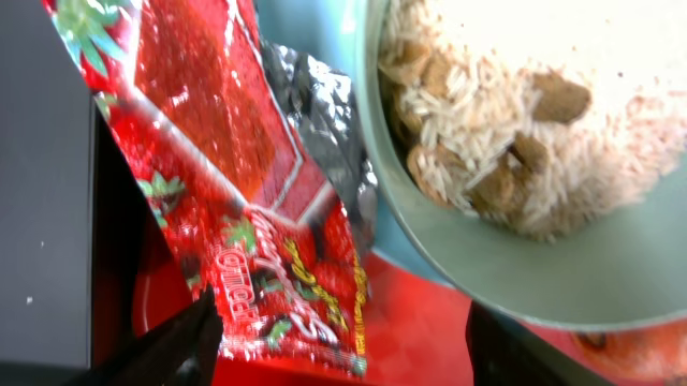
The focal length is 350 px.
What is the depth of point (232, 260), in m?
0.10
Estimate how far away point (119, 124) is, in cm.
6.7
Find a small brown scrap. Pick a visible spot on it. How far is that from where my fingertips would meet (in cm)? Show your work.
Where the fingertips would meet: pixel (340, 316), depth ~ 9.5 cm
Small brown scrap: pixel (566, 98), depth ~ 8.6 cm
Forward = object depth - fingertip depth = 8.6 - 9.5 = -0.9 cm
Right of the fingertips ~ 5.6 cm
Down from the fingertips ~ -5.8 cm
Distance = sqrt(forward**2 + right**2 + down**2) = sqrt((-0.9)**2 + 5.6**2 + (-5.8)**2) = 8.1 cm
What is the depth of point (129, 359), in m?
0.06
